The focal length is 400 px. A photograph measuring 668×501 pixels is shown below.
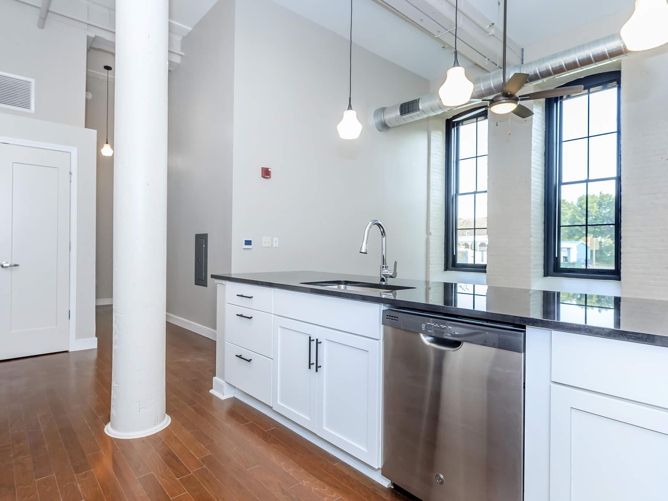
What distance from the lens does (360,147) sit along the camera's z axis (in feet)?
17.7

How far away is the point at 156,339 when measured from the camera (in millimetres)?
2355

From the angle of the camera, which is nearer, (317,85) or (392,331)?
(392,331)

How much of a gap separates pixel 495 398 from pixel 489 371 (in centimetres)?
9

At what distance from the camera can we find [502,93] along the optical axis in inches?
122

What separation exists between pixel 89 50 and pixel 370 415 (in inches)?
233

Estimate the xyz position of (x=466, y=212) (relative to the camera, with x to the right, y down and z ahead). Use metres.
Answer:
(2.01, -0.59, 6.24)

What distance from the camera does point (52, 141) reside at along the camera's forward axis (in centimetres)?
384

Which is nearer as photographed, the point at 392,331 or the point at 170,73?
the point at 392,331

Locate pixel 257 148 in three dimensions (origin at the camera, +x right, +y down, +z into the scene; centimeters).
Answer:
(-86, -113, 433)

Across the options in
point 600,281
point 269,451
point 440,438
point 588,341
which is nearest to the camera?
point 588,341

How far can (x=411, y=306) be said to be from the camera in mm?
1719

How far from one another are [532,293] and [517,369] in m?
0.71

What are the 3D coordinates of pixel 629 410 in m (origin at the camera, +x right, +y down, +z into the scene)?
(0.83, 0.45, 1.19)

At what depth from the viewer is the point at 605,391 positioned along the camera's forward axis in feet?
4.05

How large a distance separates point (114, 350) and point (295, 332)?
3.63ft

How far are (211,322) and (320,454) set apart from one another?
2814mm

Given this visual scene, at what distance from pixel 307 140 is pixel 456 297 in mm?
3447

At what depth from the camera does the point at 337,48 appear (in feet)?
16.7

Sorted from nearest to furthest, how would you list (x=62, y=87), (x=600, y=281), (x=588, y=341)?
1. (x=588, y=341)
2. (x=62, y=87)
3. (x=600, y=281)

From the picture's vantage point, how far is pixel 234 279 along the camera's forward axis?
2.82 meters

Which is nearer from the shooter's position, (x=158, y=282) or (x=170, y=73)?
(x=158, y=282)

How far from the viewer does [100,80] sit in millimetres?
6323
